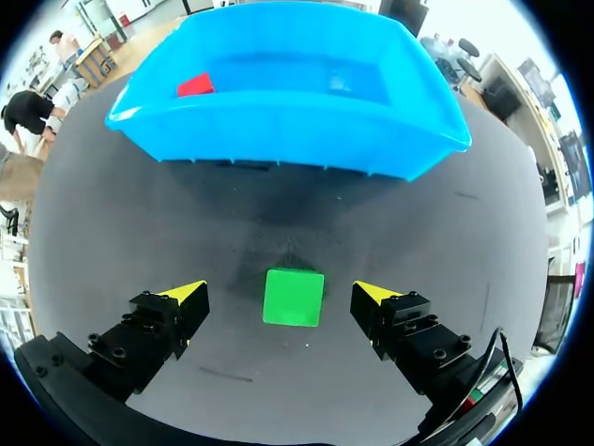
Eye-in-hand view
estimated depth of pixel (235, 154) (inches): 5.0
estimated depth of pixel (186, 224) (inches): 5.1
estimated depth of pixel (455, 257) (inches): 5.2
estimated depth of pixel (335, 271) (inches): 5.1
estimated depth of pixel (422, 150) (inches): 3.7
estimated depth of pixel (268, 344) (inches): 4.6
